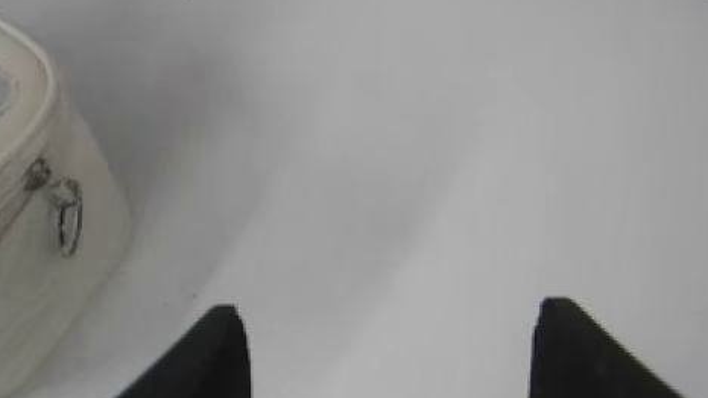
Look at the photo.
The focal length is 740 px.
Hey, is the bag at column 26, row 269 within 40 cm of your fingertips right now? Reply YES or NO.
YES.
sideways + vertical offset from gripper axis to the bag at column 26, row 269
Left 13.4 cm; down 6.2 cm.
